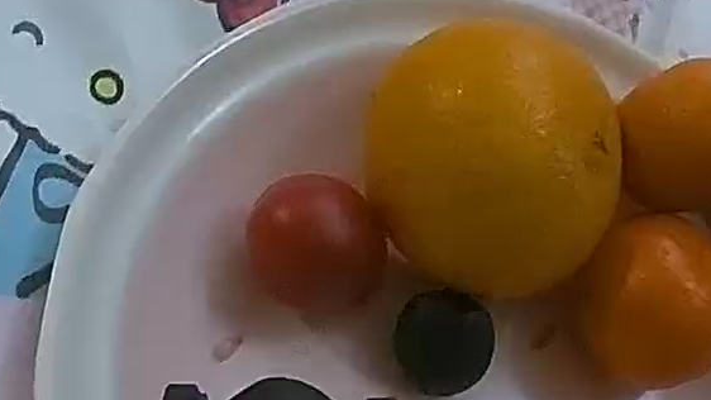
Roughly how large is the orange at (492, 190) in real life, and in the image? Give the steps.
Physical size ~ 5.9 cm
Endpoints: (492, 19), (492, 298)
Apparent size = 298 - 19 = 279 px
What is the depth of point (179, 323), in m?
0.17
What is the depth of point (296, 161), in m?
0.18
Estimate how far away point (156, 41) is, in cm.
19.5
